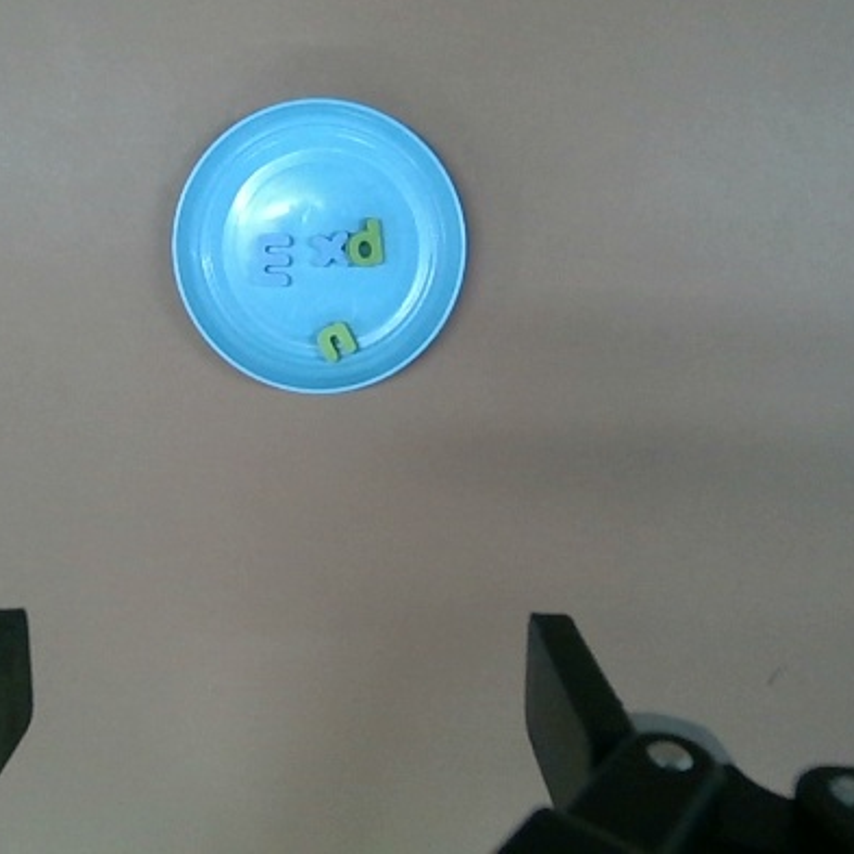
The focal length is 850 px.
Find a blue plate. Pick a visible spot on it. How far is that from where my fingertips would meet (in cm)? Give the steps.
Where the fingertips would meet: at (277, 660), depth: about 16.4 cm
Blue plate: at (320, 218), depth: about 58.5 cm
Ahead = object depth - fingertip depth = 58.5 - 16.4 = 42.1 cm
Right of the fingertips: about 0.3 cm
Down from the fingertips: about -14.8 cm
Total distance = sqrt(ahead^2 + right^2 + down^2) = sqrt(42.1^2 + 0.3^2 + (-14.8)^2) = 44.6 cm
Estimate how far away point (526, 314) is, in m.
0.601
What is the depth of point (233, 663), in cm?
64.0
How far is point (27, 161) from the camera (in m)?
0.591
